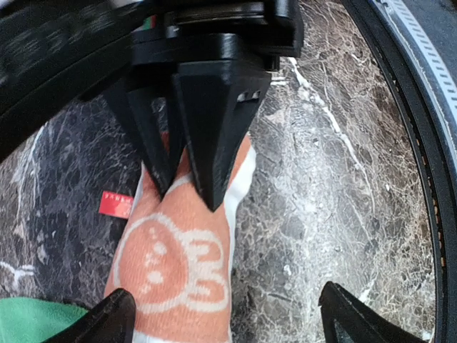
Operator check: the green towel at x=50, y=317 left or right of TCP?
Left.
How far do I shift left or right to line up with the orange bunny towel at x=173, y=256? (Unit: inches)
Left by 1 inch.
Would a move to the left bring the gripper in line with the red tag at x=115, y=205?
Yes.
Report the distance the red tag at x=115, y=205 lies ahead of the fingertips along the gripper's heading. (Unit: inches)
About 3 inches.
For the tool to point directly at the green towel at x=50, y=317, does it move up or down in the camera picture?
Down.
